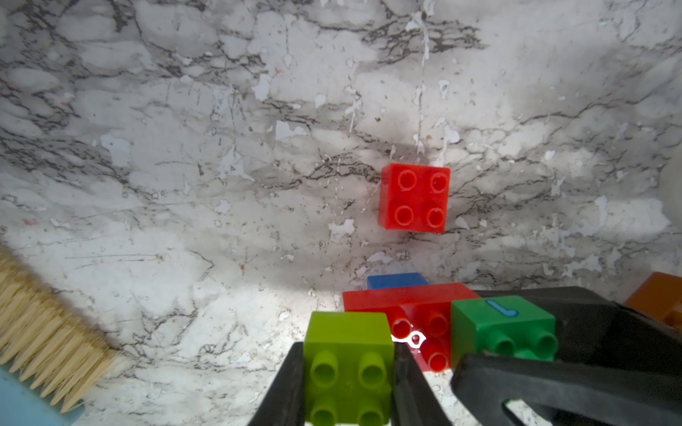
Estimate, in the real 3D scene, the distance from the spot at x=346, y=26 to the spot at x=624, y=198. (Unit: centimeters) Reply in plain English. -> Going straight from the spot at x=346, y=26 to the spot at x=624, y=198 covers 19.7 centimeters.
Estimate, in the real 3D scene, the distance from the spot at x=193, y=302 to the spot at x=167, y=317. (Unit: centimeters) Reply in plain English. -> Going straight from the spot at x=193, y=302 to the spot at x=167, y=317 covers 1.7 centimeters.
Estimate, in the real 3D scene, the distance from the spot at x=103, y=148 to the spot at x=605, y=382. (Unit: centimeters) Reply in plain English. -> Going straight from the spot at x=103, y=148 to the spot at x=605, y=382 covers 22.5 centimeters.
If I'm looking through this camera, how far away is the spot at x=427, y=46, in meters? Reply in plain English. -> The spot at x=427, y=46 appears at a camera distance of 0.133 meters.
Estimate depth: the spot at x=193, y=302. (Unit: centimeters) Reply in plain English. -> The distance between the lens and the spot at x=193, y=302 is 13.8 centimeters.
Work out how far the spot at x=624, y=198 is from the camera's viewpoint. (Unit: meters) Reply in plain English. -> The z-distance from the camera to the spot at x=624, y=198 is 0.151 meters.
